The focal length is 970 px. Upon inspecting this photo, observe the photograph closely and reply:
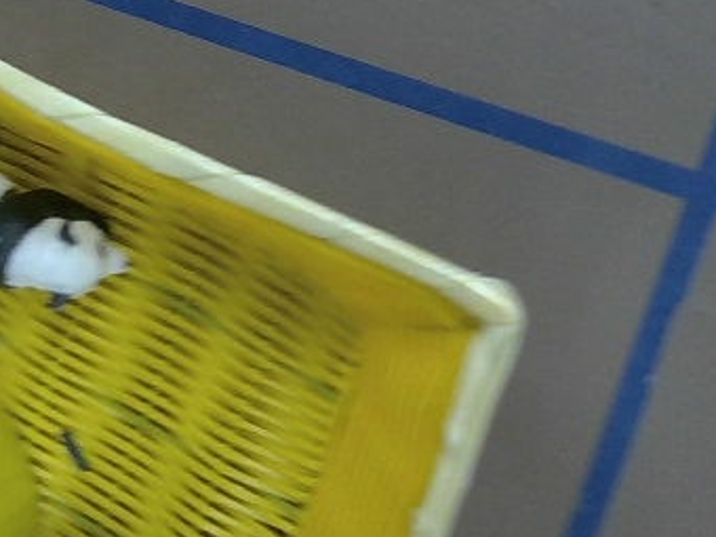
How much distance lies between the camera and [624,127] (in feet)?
1.08

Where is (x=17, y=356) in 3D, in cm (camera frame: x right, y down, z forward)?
(-12.7, 3.4, 35.6)

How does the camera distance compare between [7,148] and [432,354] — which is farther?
[7,148]

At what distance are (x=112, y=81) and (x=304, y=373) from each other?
12.6 cm

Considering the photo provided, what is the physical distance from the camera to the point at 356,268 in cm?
27.9

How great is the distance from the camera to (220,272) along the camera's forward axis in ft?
1.12

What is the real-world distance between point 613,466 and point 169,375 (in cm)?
15.4

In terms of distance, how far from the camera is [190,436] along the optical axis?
1.144 ft

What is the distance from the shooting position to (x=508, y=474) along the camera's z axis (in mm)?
345

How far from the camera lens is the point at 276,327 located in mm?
339

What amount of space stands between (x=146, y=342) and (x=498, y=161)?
139 mm

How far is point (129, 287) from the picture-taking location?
0.35m

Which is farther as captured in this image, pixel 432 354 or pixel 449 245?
pixel 449 245

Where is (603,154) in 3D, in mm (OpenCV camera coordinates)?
(80, -38, 332)

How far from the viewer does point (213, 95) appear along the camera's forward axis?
0.34 metres

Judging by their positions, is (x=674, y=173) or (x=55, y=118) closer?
(x=55, y=118)

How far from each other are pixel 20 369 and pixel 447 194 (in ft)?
0.56

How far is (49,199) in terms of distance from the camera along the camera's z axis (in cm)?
32.0

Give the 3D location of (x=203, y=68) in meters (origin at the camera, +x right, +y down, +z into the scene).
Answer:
(-0.055, -0.072, 0.341)

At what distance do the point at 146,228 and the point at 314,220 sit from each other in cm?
9.7

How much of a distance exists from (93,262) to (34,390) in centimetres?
7.2
